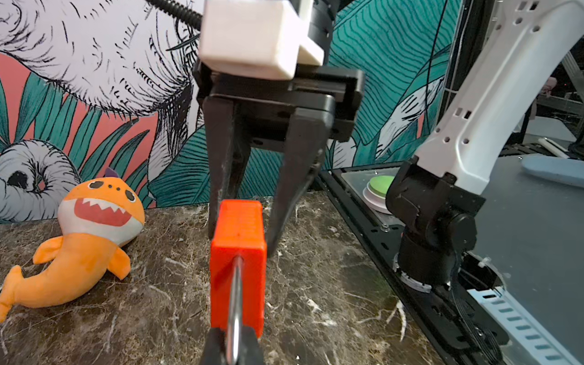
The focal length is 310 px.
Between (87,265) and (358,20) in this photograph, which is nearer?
(87,265)

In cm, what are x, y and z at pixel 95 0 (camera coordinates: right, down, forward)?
(-32.6, -28.5, 44.8)

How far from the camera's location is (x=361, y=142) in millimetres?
727

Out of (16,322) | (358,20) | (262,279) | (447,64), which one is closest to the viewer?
(262,279)

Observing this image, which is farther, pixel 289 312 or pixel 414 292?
pixel 414 292

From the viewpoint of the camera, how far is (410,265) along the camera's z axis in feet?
1.42

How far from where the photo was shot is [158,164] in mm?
599

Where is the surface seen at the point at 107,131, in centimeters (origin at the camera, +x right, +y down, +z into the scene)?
(-36.0, -9.2, 54.1)

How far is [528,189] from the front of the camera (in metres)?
0.69

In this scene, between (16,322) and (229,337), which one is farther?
(16,322)

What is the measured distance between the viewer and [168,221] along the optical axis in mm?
532

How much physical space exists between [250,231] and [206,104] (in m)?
0.08

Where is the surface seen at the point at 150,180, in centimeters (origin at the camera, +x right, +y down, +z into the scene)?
(-30.1, -0.4, 60.8)

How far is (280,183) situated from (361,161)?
1.979 feet

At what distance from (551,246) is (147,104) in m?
0.69

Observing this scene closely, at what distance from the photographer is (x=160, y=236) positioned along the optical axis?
496 millimetres

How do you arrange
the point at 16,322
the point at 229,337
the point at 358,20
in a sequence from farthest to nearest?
the point at 358,20 → the point at 16,322 → the point at 229,337

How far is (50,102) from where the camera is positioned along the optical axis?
1.601ft

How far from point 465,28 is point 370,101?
20.9 cm

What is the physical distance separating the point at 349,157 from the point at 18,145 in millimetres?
689

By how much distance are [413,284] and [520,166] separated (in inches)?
19.34

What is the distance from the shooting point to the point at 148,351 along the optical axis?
13.15 inches

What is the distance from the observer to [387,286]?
45.1cm
